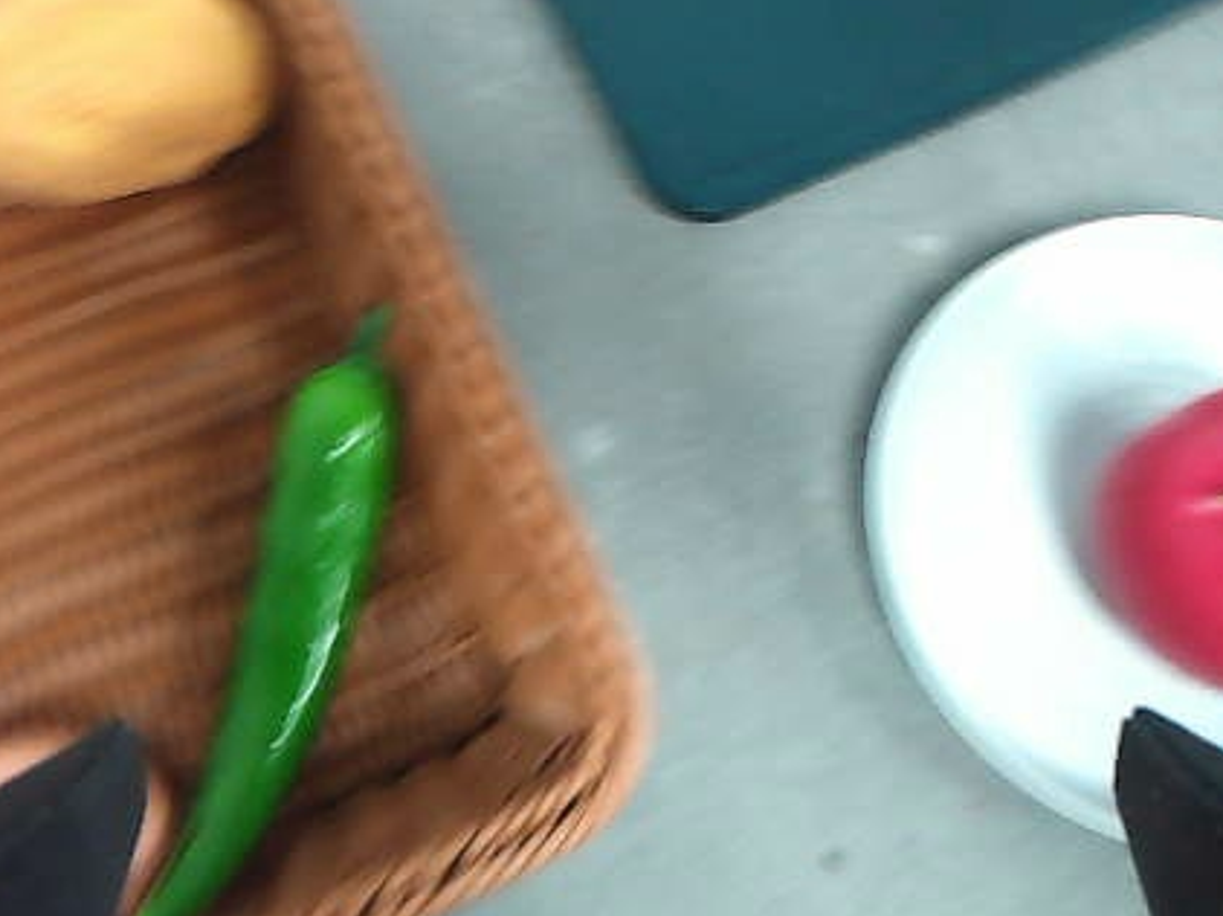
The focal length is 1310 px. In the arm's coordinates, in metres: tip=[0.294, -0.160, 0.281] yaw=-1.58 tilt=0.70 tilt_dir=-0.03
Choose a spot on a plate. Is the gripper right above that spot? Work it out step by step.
Plate: pixel (1114, 320)
Where the gripper would land: (627, 855)
Error right in the picture ~ 0.152 m
Error up in the picture ~ 0.157 m
Picture right, in the arm's axes = (cos(yaw), sin(yaw)) = (cos(-1.58), sin(-1.58)) = (-0.009, -1.000)
Picture up, in the arm's axes = (-sin(yaw), cos(yaw)) = (1.000, -0.009)
Move = error right * picture right + error up * picture up = 0.152 * (-0.009, -1.000) + 0.157 * (1.000, -0.009) = (0.156, -0.153) m
Goal = tip + move = (0.294, -0.160) + (0.156, -0.153) = (0.450, -0.313) m
Length of the move = sqrt(0.156**2 + (-0.153)**2) = 0.219 m
Lined up (within 0.02 m)? 0.219 >= 0.02, so no
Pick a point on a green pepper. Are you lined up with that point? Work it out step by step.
Green pepper: pixel (334, 465)
Where the gripper would land: (627, 855)
Error right in the picture ~ -0.078 m
Error up in the picture ~ 0.097 m
Picture right, in the arm's axes = (cos(yaw), sin(yaw)) = (cos(-1.58), sin(-1.58)) = (-0.009, -1.000)
Picture up, in the arm's axes = (-sin(yaw), cos(yaw)) = (1.000, -0.009)
Move = error right * picture right + error up * picture up = -0.078 * (-0.009, -1.000) + 0.097 * (1.000, -0.009) = (0.098, 0.077) m
Goal = tip + move = (0.294, -0.160) + (0.098, 0.077) = (0.392, -0.083) m
Length of the move = sqrt(0.098**2 + 0.077**2) = 0.125 m
Lined up (within 0.02 m)? 0.125 >= 0.02, so no
